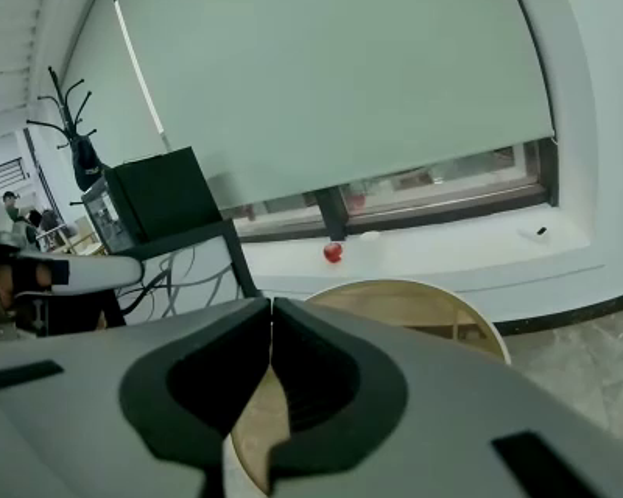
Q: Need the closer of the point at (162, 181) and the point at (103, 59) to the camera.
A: The point at (162, 181).
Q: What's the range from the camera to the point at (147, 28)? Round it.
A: 0.72 meters.
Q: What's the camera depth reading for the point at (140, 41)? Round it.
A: 0.78 meters.
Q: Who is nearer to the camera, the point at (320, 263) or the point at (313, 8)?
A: The point at (313, 8).
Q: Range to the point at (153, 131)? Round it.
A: 1.13 meters.
